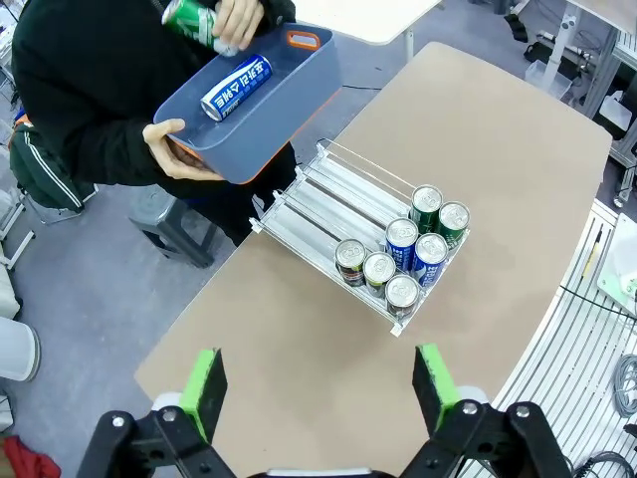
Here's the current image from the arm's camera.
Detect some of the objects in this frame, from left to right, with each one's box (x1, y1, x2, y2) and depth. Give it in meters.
gray plastic stool: [129, 185, 216, 268]; 1.427 m
blue and white can: [201, 55, 272, 121]; 0.542 m
white wire can rack: [251, 139, 436, 337]; 0.755 m
silver can: [335, 239, 366, 287]; 0.575 m
silver can: [363, 252, 396, 298]; 0.556 m
silver can: [385, 274, 420, 320]; 0.534 m
blue and white can: [386, 218, 418, 273]; 0.553 m
blue and white can: [412, 233, 448, 288]; 0.534 m
clear plastic container: [525, 60, 572, 100]; 1.849 m

